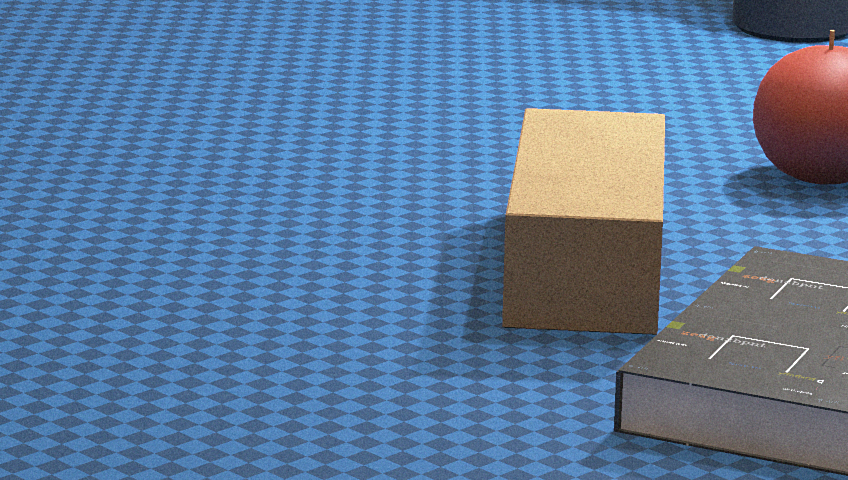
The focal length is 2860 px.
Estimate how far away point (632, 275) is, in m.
1.302
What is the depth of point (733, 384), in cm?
117.9
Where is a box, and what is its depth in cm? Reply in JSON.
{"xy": [585, 222], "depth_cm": 129.5}
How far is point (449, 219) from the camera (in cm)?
146.3
